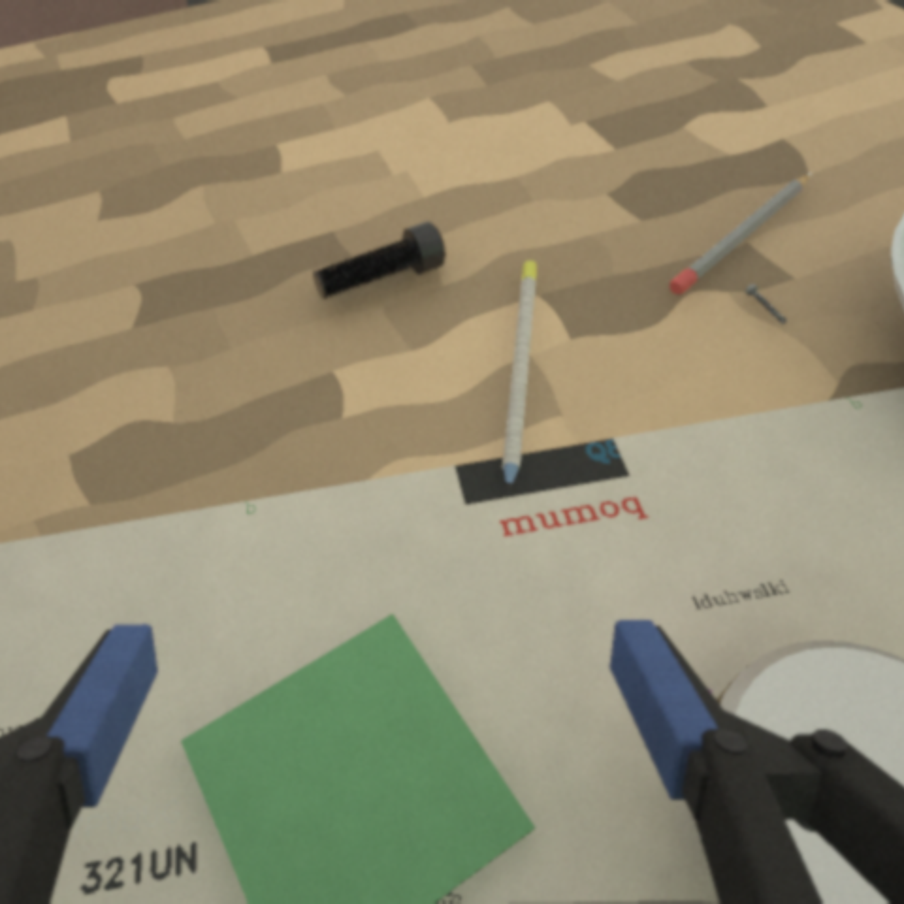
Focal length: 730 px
Q: For alignment with the pencil located at <737, 236>, is a left correction of the hand required?
A: No.
Q: For alignment with point <8, 584>, is a left correction of the hand required?
A: Yes.
Q: For alignment with the bolt located at <765, 304>, is a left correction of the hand required?
A: No.
Q: For alignment with the can located at <884, 727>, is a left correction of the hand required?
A: No.
Q: For alignment with the pen located at <518, 373>, is a left correction of the hand required?
A: No.
Q: For alignment with point <289, 823>, is a left correction of the hand required?
A: Yes.
